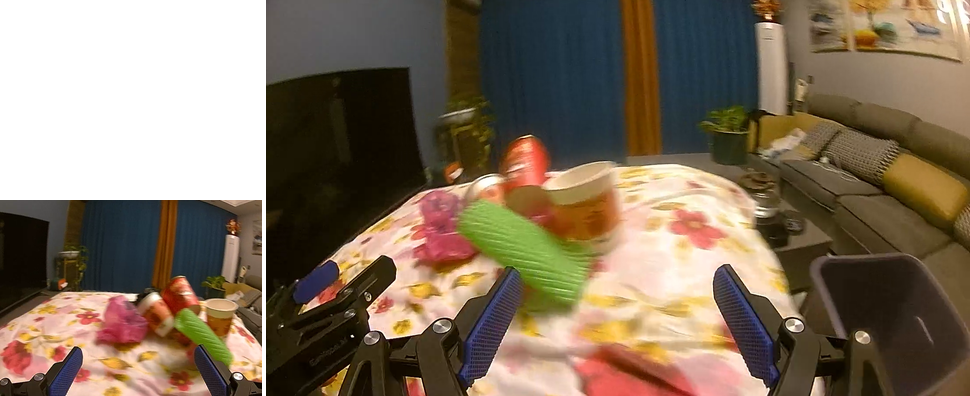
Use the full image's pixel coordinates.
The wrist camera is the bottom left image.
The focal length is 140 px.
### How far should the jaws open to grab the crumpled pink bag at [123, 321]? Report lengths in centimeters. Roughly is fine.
About 9 centimeters.

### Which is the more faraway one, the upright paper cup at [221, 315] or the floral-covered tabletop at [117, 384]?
The upright paper cup.

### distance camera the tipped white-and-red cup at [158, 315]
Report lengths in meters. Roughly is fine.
About 0.28 meters.

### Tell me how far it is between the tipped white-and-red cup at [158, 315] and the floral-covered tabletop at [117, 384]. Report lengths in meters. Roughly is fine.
About 0.16 meters.

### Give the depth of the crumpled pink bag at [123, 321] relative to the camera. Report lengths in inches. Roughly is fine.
About 10 inches.

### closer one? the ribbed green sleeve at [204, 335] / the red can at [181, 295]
The ribbed green sleeve.

